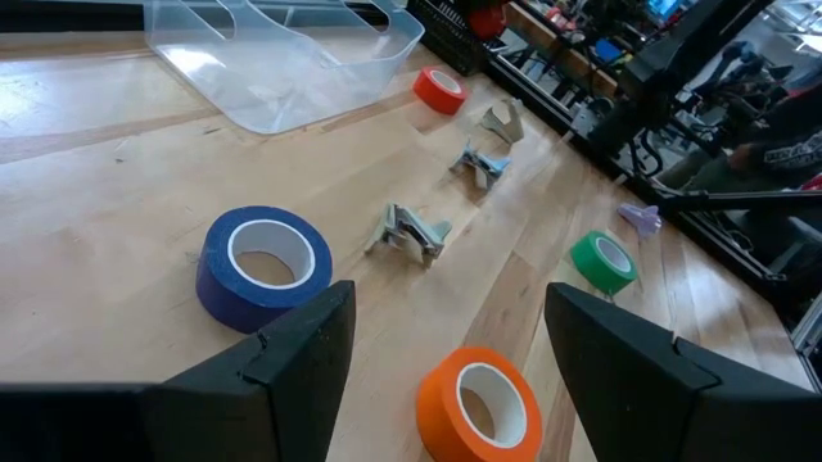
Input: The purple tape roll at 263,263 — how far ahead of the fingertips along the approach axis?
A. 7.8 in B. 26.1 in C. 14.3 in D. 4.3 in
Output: D. 4.3 in
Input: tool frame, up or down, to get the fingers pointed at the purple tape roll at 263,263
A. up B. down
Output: B. down
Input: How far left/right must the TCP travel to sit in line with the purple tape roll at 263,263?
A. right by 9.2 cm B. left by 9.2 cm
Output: B. left by 9.2 cm
